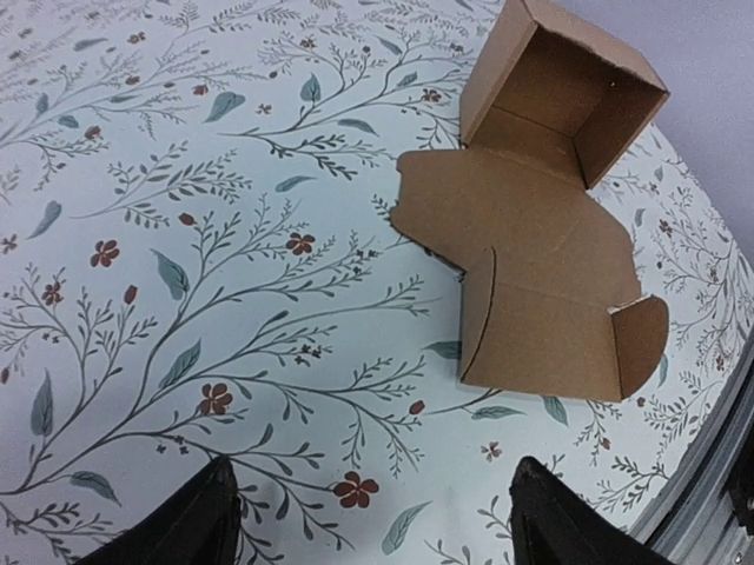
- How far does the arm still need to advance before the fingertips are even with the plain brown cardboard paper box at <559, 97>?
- approx. 9.4in
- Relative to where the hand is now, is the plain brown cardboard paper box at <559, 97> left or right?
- right
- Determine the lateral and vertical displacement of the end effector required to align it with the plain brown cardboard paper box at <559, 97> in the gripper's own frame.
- right 5.5in, up 3.9in
